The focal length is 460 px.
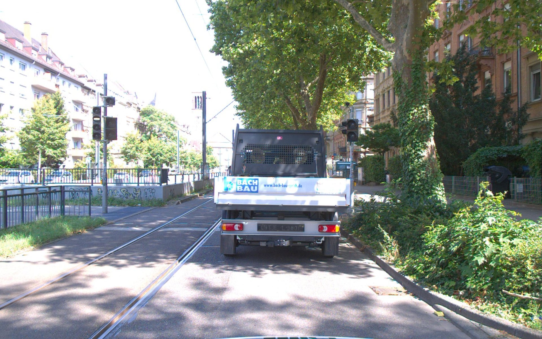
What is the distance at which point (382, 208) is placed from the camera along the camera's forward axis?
10.5 metres

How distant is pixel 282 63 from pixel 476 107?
1251 centimetres

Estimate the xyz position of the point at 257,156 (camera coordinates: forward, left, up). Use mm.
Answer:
(9273, 374, 199)

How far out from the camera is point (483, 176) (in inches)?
821

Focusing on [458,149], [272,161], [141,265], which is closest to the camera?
[141,265]

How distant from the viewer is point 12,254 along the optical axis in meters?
7.80

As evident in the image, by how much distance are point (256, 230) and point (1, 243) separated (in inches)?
184

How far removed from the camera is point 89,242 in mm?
9433

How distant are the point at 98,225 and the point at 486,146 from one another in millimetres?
17254

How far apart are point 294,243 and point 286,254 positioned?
0.76 feet

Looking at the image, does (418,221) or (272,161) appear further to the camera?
(272,161)

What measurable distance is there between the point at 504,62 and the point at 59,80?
62.4 meters

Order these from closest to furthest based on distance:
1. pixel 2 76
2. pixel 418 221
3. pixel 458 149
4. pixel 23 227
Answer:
pixel 418 221, pixel 23 227, pixel 458 149, pixel 2 76

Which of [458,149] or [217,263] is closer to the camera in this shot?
[217,263]

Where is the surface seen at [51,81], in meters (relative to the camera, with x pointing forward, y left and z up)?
(66.95, 32.88, 11.93)

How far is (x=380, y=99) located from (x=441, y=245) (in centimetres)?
5510

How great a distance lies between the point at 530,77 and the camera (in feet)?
87.4

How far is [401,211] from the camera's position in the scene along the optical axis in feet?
28.4

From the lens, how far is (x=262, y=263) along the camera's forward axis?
7.10 meters

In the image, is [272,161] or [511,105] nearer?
[272,161]

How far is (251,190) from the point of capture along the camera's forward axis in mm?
6785

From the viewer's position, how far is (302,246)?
767cm

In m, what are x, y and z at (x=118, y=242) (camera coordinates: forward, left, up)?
(9.58, 3.30, -1.52)
